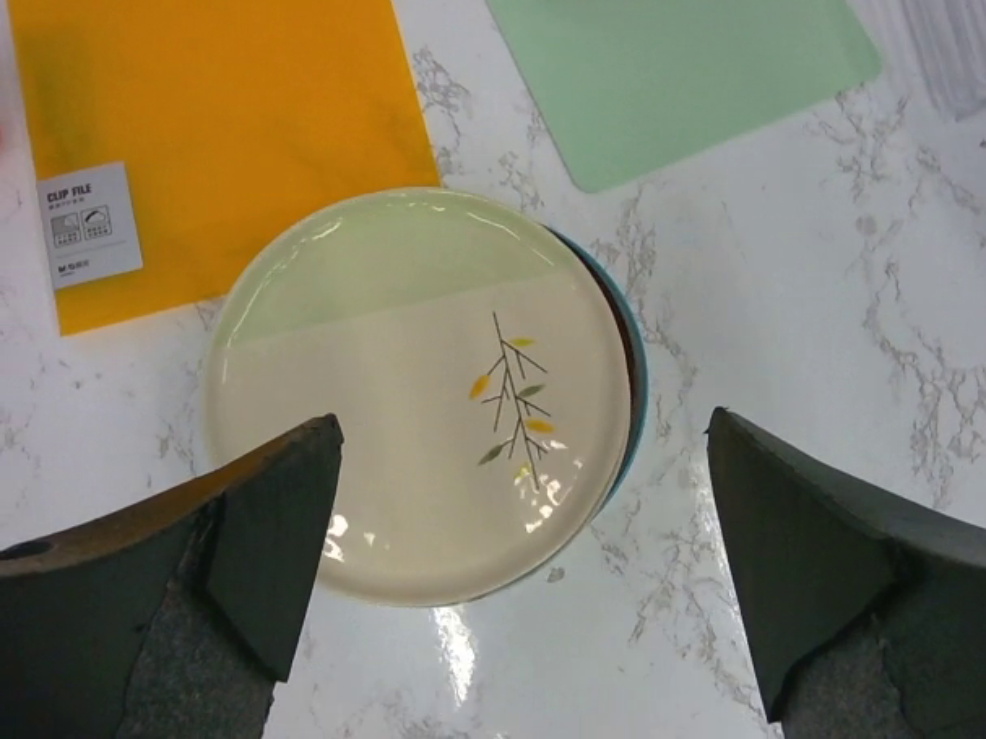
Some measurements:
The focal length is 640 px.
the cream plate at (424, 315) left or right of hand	left
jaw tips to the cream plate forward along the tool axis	149 mm
